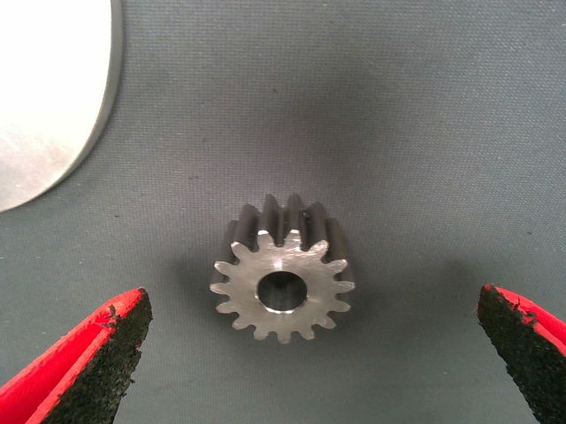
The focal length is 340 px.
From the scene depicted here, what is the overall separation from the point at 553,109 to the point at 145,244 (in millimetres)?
135

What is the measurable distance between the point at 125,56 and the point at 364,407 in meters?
0.170

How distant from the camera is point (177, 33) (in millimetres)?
89

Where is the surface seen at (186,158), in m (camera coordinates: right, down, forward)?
(-0.031, -0.018, 0.105)

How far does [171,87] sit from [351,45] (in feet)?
0.166

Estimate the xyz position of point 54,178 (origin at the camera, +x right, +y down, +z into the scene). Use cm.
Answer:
(-7.0, -1.2, 10.2)

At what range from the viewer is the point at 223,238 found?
118 mm

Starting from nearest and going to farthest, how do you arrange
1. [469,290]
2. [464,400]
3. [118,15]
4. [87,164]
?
1. [118,15]
2. [87,164]
3. [469,290]
4. [464,400]

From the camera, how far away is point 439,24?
3.45 inches

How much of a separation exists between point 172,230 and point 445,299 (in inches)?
4.08

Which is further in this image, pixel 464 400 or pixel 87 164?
pixel 464 400

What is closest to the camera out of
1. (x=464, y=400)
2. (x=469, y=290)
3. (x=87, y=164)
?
(x=87, y=164)

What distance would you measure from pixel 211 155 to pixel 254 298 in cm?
4.5

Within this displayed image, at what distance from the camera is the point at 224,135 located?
10.1 cm

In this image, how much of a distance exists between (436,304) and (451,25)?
95 millimetres

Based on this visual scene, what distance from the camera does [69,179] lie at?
0.353ft

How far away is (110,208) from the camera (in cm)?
11.3

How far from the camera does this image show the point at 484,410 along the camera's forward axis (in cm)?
15.9

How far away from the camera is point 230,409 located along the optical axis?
16.2 centimetres

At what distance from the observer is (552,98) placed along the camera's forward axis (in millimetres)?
96

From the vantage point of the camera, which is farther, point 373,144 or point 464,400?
point 464,400

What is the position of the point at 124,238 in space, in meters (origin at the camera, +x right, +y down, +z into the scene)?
(-0.057, 0.007, 0.119)

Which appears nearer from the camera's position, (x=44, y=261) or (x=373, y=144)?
(x=373, y=144)
